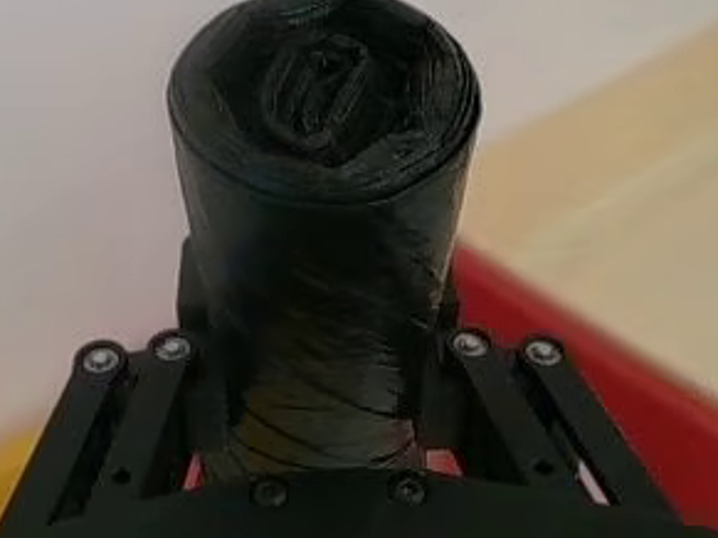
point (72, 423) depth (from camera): 146 mm
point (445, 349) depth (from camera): 164 mm
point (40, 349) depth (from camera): 403 mm
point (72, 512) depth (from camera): 137 mm
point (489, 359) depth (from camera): 161 mm
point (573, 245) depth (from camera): 572 mm
